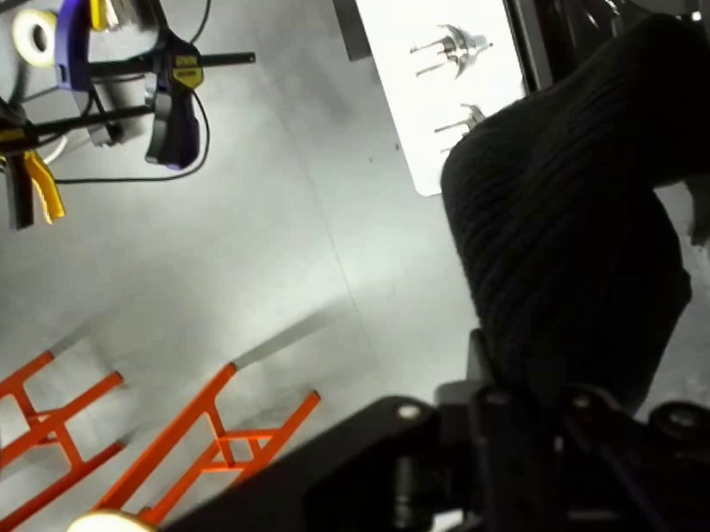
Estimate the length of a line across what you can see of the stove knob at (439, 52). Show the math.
Physical size ≈ 5.4 cm
Opposite edges: (410, 51), (471, 54)
Size in pixels = √((471 − 410)² + (54 − 51)²) = 61 px
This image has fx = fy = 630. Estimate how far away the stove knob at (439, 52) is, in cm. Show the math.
Depth = focal length × physical size ÷ size in pixels = 630 × 5.4 ÷ 61 = 55.8 cm
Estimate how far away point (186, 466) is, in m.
2.222
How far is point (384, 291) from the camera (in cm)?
173.8
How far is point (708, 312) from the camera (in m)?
0.667
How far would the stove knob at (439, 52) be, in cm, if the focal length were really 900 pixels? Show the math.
Depth = focal length × physical size ÷ size in pixels = 900 × 5.4 ÷ 61 = 79.7 cm
